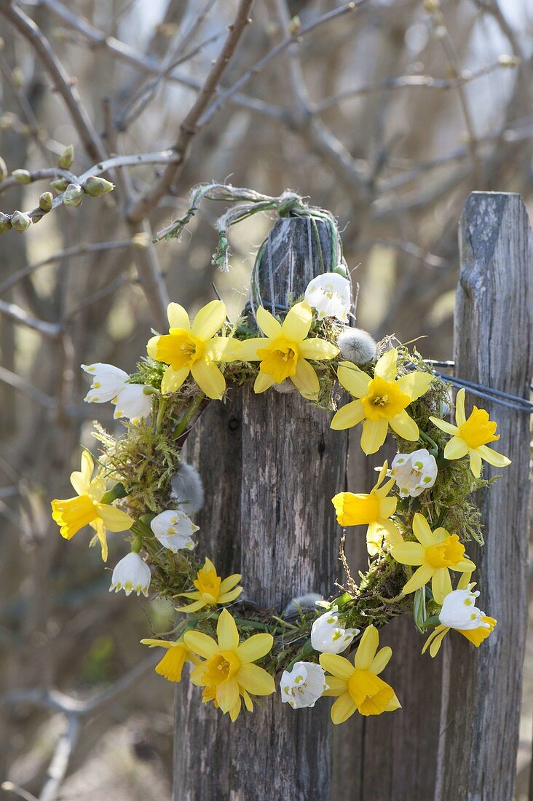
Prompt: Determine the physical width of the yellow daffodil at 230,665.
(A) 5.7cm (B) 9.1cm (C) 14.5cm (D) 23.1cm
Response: A

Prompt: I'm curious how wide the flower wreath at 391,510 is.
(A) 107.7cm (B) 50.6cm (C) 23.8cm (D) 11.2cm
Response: C

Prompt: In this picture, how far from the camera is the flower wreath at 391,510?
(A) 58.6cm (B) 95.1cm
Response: A

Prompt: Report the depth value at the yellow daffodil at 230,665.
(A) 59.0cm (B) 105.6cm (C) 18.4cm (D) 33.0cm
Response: A

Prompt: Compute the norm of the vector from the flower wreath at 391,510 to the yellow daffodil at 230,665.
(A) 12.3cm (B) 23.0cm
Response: A

